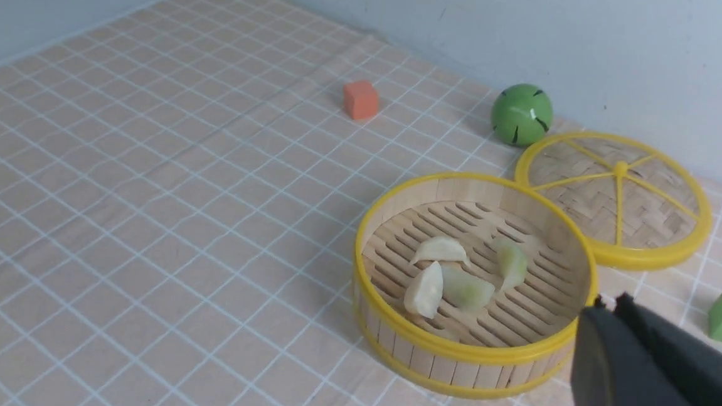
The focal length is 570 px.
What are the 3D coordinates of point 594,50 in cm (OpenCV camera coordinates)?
(30.0, -19.6, 72.2)

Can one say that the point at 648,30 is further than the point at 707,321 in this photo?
Yes

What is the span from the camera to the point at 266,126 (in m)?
0.77

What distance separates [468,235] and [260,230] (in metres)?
0.23

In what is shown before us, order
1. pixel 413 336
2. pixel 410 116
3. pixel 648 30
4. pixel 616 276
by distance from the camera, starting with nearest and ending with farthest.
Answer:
pixel 413 336 → pixel 616 276 → pixel 648 30 → pixel 410 116

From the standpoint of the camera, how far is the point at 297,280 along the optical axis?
1.900 feet

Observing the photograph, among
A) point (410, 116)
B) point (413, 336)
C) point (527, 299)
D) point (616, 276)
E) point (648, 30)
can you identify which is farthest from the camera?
point (410, 116)

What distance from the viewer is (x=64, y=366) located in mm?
507

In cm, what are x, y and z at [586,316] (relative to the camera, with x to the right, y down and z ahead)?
(4.1, 2.0, 10.1)

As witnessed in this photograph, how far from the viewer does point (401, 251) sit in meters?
0.56

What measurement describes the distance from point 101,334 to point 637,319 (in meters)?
0.53

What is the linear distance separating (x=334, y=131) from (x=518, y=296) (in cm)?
34.9

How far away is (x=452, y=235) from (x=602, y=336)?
504 mm

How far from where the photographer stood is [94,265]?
1.932ft

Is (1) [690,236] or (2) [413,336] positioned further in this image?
(1) [690,236]

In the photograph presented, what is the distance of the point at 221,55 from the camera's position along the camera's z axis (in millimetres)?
904

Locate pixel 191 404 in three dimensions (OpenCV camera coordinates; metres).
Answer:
(-0.142, 0.169, 0.483)

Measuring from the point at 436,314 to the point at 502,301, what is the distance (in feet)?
0.21

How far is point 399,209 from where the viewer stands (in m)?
0.59

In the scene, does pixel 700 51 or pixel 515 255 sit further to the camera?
pixel 700 51

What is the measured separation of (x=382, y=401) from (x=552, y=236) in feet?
0.81

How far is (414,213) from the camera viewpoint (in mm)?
607

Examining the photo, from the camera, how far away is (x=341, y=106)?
31.67 inches
